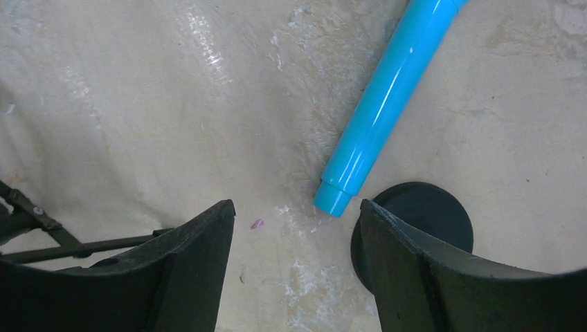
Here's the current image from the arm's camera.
I need to know which of pixel (214, 131) and pixel (562, 270) is farther from the camera.
=> pixel (562, 270)
Is pixel (572, 232) more than 47 cm from where the picture was taken? Answer yes or no.
=> No
distance from pixel (572, 232) to pixel (417, 194) in centimeters? Just the number.
=> 19.2
what depth is pixel (417, 194) at
(in centimeters) Just the number.
=> 24.7
Work out how far pixel (162, 258) is from pixel (35, 236). (in centimeters) Just the number.
=> 20.9
Which is farther from the spot the photo was taken from, pixel (479, 216) or pixel (162, 258)?
=> pixel (479, 216)
What distance is pixel (35, 236) from the camera at in centimeters? Just the number.
=> 21.3
